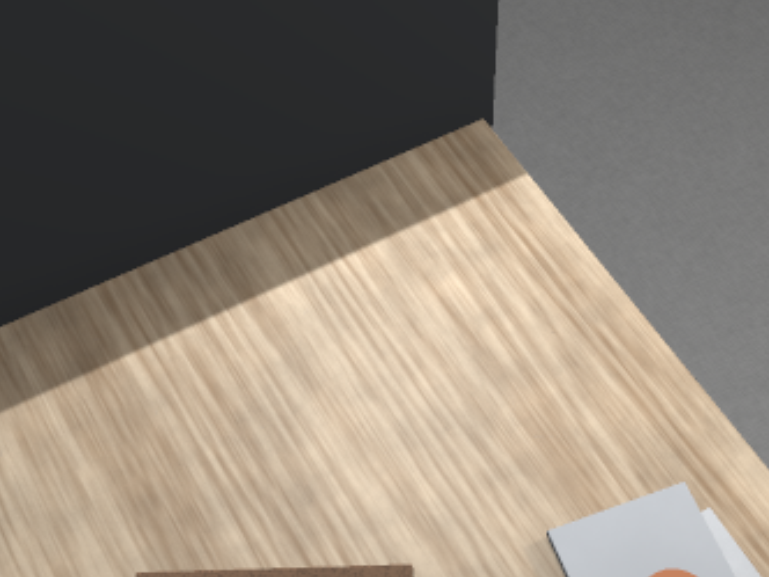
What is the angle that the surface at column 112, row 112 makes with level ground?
90 deg
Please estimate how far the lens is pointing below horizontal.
54 deg
